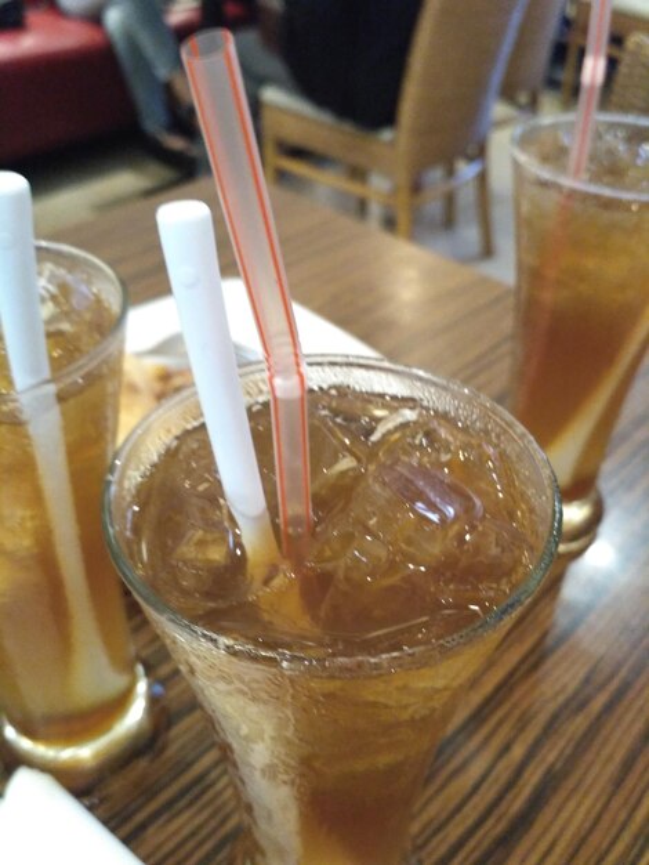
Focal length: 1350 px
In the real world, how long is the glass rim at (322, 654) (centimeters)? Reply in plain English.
I'd guess 8.2 centimetres.
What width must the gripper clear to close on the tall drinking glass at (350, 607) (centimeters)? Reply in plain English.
8.2 centimetres wide.
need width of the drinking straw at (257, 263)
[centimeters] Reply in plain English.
I'd put it at 0.8 centimetres.
